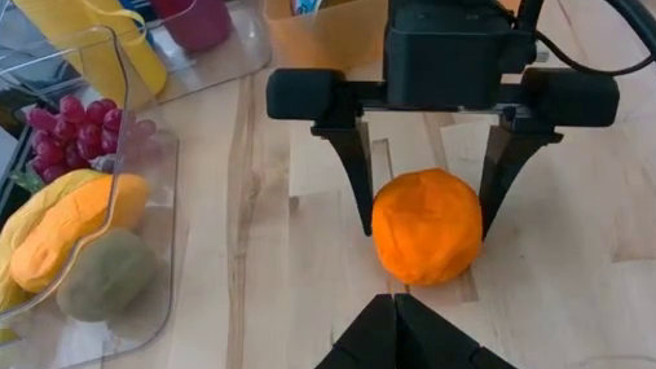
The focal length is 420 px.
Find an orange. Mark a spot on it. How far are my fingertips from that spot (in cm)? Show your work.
Where the fingertips would meet: pixel (394, 309), depth ≈ 11.0 cm
Orange: pixel (426, 227), depth ≈ 24.6 cm
Forward = object depth - fingertip depth = 24.6 - 11.0 = 13.6 cm
Right of the fingertips ≈ 3.1 cm
Down from the fingertips ≈ -2.4 cm
Distance = √(forward² + right² + down²) = √(13.6² + 3.1² + (-2.4)²) = 14.2 cm
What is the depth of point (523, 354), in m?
0.252
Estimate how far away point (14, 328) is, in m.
0.307
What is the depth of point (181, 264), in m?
0.336
